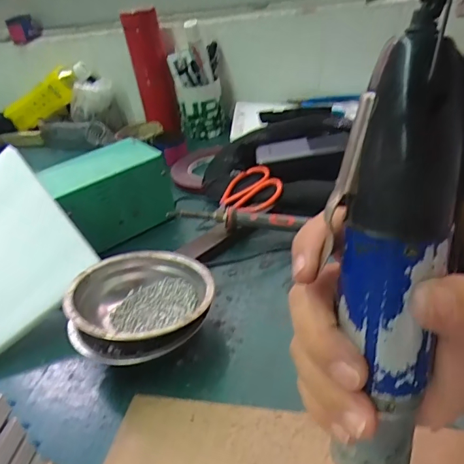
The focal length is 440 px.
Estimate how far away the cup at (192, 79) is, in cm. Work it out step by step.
Edge pixels: (189, 20), (200, 139)
Real size ~ 20.9 cm
Size in pixels = sqrt((200 - 189)**2 + (139 - 20)**2) = 120 px
Distance from the camera = focal length * real size / size in pixels = 440 * 20.9 / 120 = 76.6 cm
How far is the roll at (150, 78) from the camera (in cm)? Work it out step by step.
Edge pixels: (136, 9), (167, 133)
Real size ~ 22.6 cm
Size in pixels = sqrt((167 - 136)**2 + (133 - 9)**2) = 128 px
Distance from the camera = focal length * real size / size in pixels = 440 * 22.6 / 128 = 77.7 cm
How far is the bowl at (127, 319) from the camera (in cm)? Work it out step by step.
Edge pixels: (62, 303), (212, 303)
Real size ~ 14.1 cm
Size in pixels = 212 - 62 = 150 px
Distance from the camera = focal length * real size / size in pixels = 440 * 14.1 / 150 = 41.4 cm
